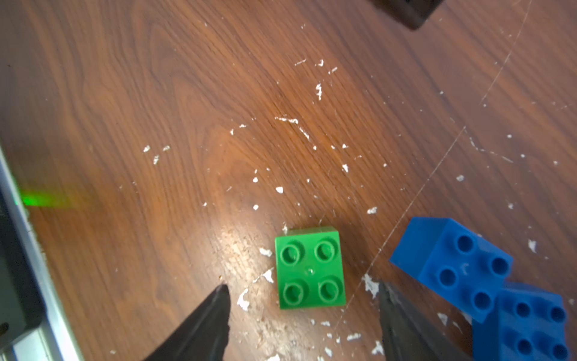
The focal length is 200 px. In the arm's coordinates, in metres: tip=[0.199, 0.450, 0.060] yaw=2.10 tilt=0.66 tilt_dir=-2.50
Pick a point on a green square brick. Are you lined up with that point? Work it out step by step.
Green square brick: pixel (309, 260)
Spot straight below the gripper: (299, 295)
Error right in the picture ≈ 0.005 m
Error up in the picture ≈ 0.015 m
Picture right, in the arm's axes = (cos(yaw), sin(yaw)) = (cos(2.10), sin(2.10)) = (-0.505, 0.863)
Picture up, in the arm's axes = (-sin(yaw), cos(yaw)) = (-0.863, -0.505)
Move = error right × picture right + error up × picture up = 0.005 × (-0.505, 0.863) + 0.015 × (-0.863, -0.505) = (-0.015, -0.003) m
Target = tip + move = (0.199, 0.450) + (-0.015, -0.003) = (0.184, 0.447) m
Distance to move = √((-0.015)² + (-0.003)²) = 0.015 m
Lined up (within 0.02 m)? 0.015 < 0.02, so yes
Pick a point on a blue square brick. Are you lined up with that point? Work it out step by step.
Blue square brick: pixel (441, 253)
Spot straight below the gripper: (299, 295)
Error right in the picture ≈ 0.068 m
Error up in the picture ≈ 0.019 m
Picture right, in the arm's axes = (cos(yaw), sin(yaw)) = (cos(2.10), sin(2.10)) = (-0.505, 0.863)
Picture up, in the arm's axes = (-sin(yaw), cos(yaw)) = (-0.863, -0.505)
Move = error right × picture right + error up × picture up = 0.068 × (-0.505, 0.863) + 0.019 × (-0.863, -0.505) = (-0.051, 0.049) m
Target = tip + move = (0.199, 0.450) + (-0.051, 0.049) = (0.148, 0.499) m
Distance to move = √((-0.051)² + 0.049²) = 0.071 m
Lined up (within 0.02 m)? 0.071 ≥ 0.02, so no
